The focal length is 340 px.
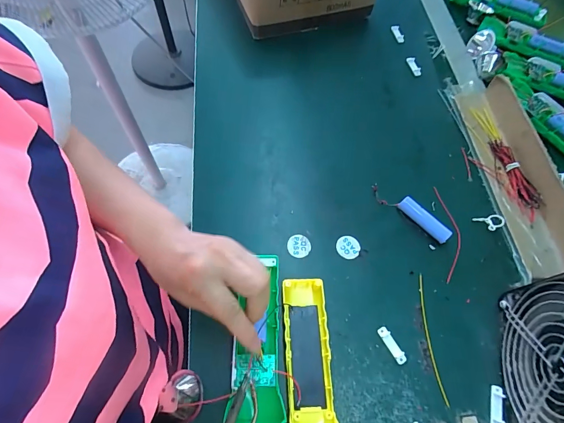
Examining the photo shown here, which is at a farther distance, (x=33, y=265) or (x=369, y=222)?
(x=369, y=222)

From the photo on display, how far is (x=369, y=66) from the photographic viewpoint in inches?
22.74

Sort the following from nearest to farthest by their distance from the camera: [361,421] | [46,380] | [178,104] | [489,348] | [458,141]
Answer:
[46,380] < [361,421] < [489,348] < [458,141] < [178,104]

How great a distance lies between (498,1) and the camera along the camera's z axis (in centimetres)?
60.5

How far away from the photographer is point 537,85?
0.520 metres

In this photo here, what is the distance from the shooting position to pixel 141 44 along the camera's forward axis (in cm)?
139.7

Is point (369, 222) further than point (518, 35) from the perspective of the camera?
No

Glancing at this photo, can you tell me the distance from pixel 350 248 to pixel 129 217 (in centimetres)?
23.9

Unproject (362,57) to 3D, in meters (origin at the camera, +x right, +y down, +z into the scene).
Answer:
(0.143, -0.272, 0.585)

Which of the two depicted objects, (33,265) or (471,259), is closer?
(33,265)

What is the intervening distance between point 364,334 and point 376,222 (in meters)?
0.131

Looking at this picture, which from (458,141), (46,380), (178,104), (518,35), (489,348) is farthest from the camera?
(178,104)

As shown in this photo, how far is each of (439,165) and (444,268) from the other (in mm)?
142

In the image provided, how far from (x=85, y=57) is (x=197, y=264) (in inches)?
26.50

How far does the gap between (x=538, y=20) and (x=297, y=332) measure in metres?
0.703

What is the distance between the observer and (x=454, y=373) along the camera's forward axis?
34.3 cm

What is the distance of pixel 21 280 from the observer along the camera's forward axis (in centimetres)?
18.3

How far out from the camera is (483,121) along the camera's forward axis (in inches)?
19.38

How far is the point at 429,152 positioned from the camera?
0.459 metres

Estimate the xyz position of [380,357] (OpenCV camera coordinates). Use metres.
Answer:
(0.100, 0.147, 0.346)

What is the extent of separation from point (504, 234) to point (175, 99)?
1.435m

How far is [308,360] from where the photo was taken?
0.334 m

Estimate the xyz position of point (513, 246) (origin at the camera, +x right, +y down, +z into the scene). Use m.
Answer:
(0.278, 0.042, 0.407)
